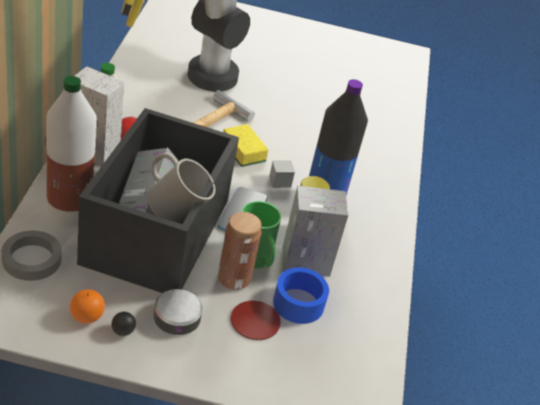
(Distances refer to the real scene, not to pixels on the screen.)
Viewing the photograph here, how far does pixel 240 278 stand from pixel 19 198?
1058 millimetres

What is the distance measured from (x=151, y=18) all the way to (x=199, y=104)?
0.397 metres

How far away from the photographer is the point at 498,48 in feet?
13.588

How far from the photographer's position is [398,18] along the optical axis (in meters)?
4.198

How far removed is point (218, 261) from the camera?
1.708m

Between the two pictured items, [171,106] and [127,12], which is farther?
[171,106]

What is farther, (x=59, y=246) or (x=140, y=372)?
(x=59, y=246)

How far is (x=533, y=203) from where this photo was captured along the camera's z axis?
129.04 inches

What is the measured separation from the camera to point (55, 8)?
2.361m

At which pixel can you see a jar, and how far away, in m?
(239,251), 1.584 m

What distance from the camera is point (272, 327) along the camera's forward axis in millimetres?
1597

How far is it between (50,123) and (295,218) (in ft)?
1.560

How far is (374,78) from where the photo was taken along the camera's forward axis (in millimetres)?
2306

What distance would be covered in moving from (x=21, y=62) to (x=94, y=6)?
169.9 centimetres

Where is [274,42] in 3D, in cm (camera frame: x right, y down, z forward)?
(1.2, -42.9, 236.1)

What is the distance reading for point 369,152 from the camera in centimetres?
205.8

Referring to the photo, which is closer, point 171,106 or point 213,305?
point 213,305

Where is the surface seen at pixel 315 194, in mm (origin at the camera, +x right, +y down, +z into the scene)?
(86, -15, 1649)
